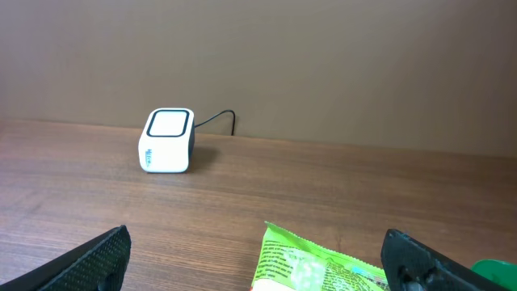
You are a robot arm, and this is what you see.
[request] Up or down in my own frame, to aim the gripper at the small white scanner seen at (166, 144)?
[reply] Down.
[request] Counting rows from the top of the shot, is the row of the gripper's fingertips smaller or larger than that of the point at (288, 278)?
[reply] Smaller.
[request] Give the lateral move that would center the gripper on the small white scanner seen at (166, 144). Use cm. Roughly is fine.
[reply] Left: 16 cm.
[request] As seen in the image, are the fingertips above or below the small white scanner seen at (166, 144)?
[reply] Below.
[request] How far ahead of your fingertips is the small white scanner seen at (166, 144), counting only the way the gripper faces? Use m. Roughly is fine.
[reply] 0.35 m.
